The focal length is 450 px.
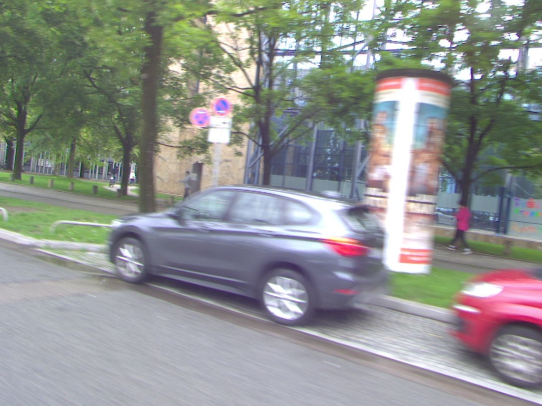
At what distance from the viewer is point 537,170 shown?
1491 centimetres

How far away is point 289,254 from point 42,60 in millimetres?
19804

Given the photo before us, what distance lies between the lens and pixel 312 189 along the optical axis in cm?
2912

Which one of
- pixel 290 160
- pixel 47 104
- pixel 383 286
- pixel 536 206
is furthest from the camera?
pixel 290 160

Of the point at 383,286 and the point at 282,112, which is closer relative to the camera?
the point at 383,286

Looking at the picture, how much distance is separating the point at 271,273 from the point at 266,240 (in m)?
0.43

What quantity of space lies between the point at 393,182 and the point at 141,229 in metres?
4.66

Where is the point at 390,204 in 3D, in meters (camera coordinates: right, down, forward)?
(2.28, 0.03, 8.54)

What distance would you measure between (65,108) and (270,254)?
815 inches

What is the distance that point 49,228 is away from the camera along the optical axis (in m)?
9.70

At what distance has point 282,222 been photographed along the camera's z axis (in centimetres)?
554

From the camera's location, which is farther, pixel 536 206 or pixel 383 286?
pixel 536 206

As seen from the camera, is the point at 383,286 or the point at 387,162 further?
the point at 387,162

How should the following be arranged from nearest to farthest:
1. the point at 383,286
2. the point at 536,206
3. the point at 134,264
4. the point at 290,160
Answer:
the point at 383,286, the point at 134,264, the point at 536,206, the point at 290,160

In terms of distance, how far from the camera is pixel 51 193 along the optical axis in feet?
68.6

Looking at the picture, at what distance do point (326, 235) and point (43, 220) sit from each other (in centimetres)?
914

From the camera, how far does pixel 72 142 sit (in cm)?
3562

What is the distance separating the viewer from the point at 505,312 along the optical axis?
4279 mm

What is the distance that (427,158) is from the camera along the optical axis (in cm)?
847

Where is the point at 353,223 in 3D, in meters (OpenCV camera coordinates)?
(1.18, 0.28, 6.36)

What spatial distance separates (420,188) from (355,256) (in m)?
3.86

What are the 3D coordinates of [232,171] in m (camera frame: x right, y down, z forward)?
(-2.62, -2.14, 31.76)

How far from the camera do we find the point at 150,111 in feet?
36.0
